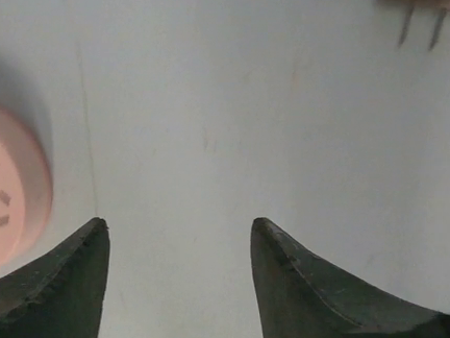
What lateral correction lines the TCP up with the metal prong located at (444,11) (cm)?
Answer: 11.6 cm to the right, approximately.
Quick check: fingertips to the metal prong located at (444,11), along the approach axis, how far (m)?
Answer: That'd be 0.097 m.
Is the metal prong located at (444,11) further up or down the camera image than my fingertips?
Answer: The metal prong located at (444,11) is further up in the camera image.
